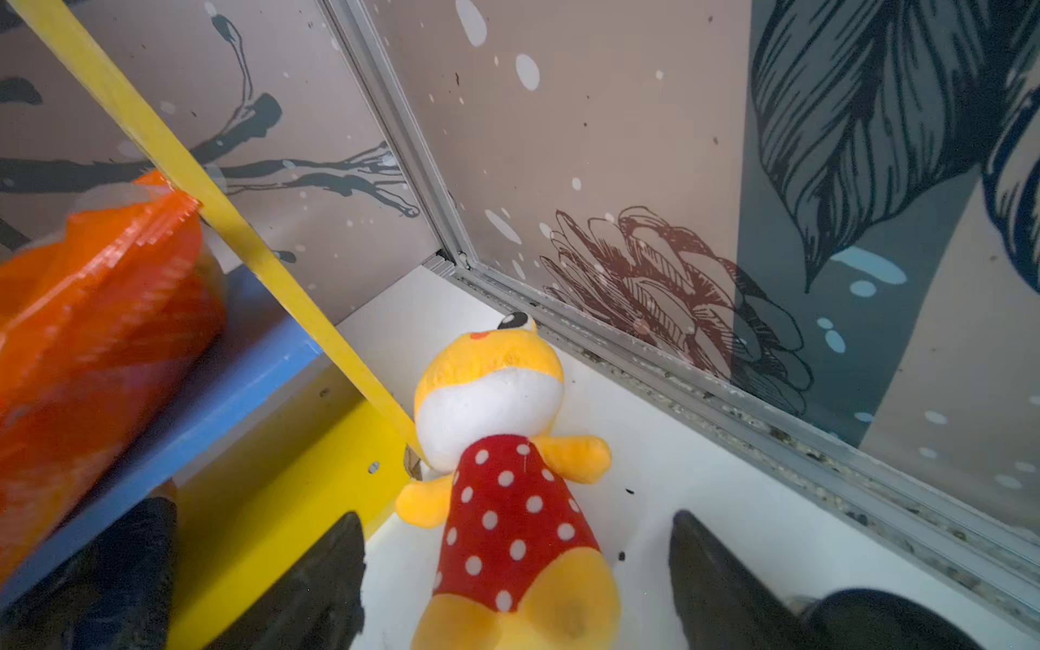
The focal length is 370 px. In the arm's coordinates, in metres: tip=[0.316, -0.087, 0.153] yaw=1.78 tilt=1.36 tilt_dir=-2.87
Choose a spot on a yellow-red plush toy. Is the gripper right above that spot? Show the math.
Yellow-red plush toy: pixel (489, 404)
Spot straight below the gripper: (578, 621)
Offset right in the picture ≈ -0.037 m
Offset up in the picture ≈ 0.097 m
Picture right, in the arm's axes = (cos(yaw), sin(yaw)) = (cos(1.78), sin(1.78)) = (-0.208, 0.978)
Picture up, in the arm's axes = (-sin(yaw), cos(yaw)) = (-0.978, -0.208)
Move = offset right * picture right + offset up * picture up = -0.037 * (-0.208, 0.978) + 0.097 * (-0.978, -0.208) = (-0.087, -0.056) m
Goal = tip + move = (0.316, -0.087) + (-0.087, -0.056) = (0.229, -0.143) m
Length of the move = sqrt((-0.087)^2 + (-0.056)^2) = 0.103 m
Lined up (within 0.02 m)? 0.103 >= 0.02, so no
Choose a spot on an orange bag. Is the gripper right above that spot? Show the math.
Orange bag: pixel (96, 314)
Spot straight below the gripper: (578, 621)
Offset right in the picture ≈ -0.141 m
Offset up in the picture ≈ 0.065 m
Picture right, in the arm's axes = (cos(yaw), sin(yaw)) = (cos(1.78), sin(1.78)) = (-0.208, 0.978)
Picture up, in the arm's axes = (-sin(yaw), cos(yaw)) = (-0.978, -0.208)
Move = offset right * picture right + offset up * picture up = -0.141 * (-0.208, 0.978) + 0.065 * (-0.978, -0.208) = (-0.034, -0.151) m
Goal = tip + move = (0.316, -0.087) + (-0.034, -0.151) = (0.282, -0.238) m
Length of the move = sqrt((-0.034)^2 + (-0.151)^2) = 0.155 m
Lined up (within 0.02 m)? 0.155 >= 0.02, so no
